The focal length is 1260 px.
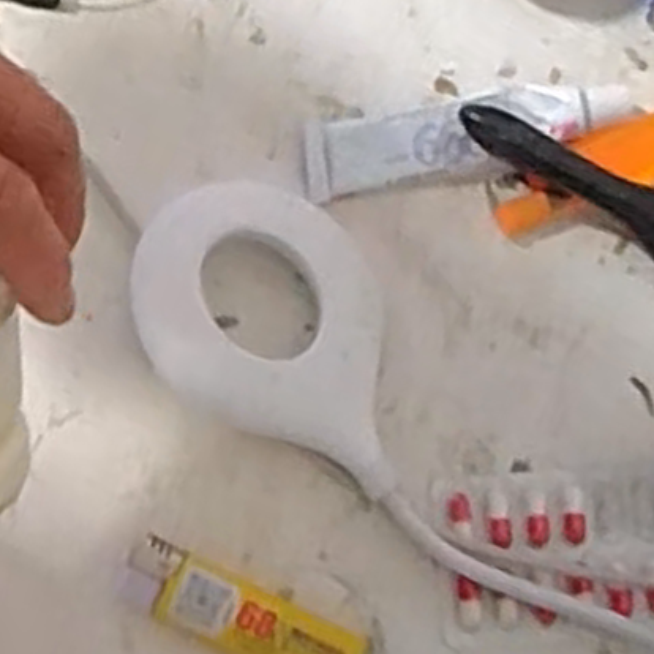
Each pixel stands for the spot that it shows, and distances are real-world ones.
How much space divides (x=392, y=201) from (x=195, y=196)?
70 millimetres

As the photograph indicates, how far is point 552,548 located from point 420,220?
12.1 centimetres

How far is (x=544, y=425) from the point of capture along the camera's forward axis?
0.423 metres

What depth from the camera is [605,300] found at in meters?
0.436

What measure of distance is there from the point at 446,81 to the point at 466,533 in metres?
0.163

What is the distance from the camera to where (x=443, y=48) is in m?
0.459

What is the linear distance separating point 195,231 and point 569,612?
173 millimetres

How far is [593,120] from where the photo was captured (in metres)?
0.436

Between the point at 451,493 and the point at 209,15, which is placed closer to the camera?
the point at 451,493

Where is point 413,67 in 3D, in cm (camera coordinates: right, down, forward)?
(3.1, -9.4, 45.7)

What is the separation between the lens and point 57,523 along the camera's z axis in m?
0.415

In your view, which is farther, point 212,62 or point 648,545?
point 212,62

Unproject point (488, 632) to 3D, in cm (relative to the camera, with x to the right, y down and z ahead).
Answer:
(5.3, 10.0, 40.6)

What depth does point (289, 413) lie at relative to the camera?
1.334ft

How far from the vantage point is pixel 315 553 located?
0.412 metres

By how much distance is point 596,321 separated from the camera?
43.3cm

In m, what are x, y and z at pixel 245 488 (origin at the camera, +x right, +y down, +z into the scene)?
(-0.027, 0.054, 0.420)

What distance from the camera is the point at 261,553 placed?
1.355 feet

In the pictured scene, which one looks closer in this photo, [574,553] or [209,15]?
[574,553]

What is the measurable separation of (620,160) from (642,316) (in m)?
0.055

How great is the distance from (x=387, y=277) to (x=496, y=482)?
80 millimetres
